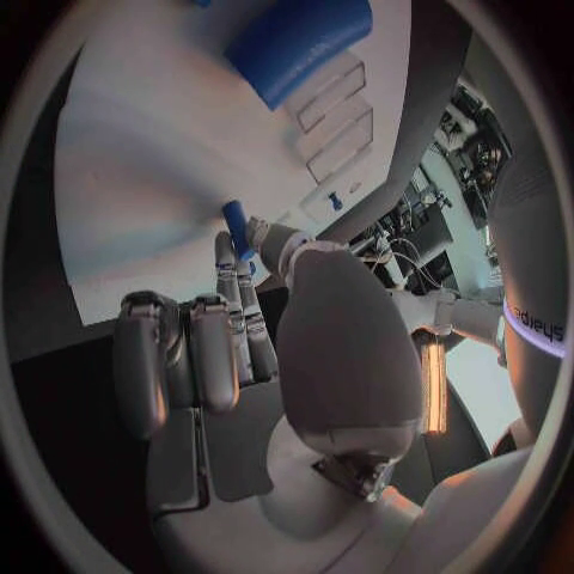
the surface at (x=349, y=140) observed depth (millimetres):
112
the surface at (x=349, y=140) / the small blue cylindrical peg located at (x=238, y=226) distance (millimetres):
114
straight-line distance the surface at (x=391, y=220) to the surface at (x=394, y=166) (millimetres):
654
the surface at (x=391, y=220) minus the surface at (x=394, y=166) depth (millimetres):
513
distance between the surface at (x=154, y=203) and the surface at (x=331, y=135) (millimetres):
138
